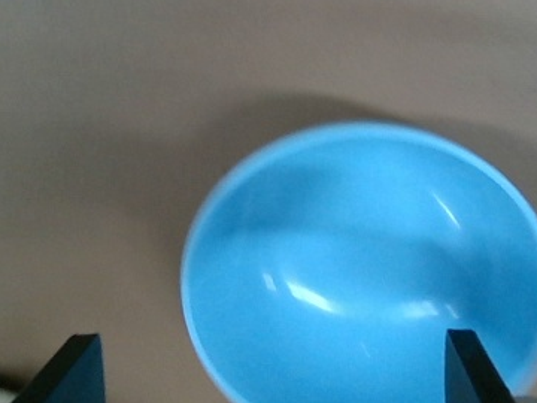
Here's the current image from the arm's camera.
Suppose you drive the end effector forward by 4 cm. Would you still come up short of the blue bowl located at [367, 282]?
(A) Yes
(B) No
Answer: (A) Yes
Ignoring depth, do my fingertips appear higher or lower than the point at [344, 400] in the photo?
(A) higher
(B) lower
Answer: (A) higher
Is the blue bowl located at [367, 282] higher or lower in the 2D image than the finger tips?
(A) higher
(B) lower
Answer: (A) higher
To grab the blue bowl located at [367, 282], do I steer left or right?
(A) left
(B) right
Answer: (B) right
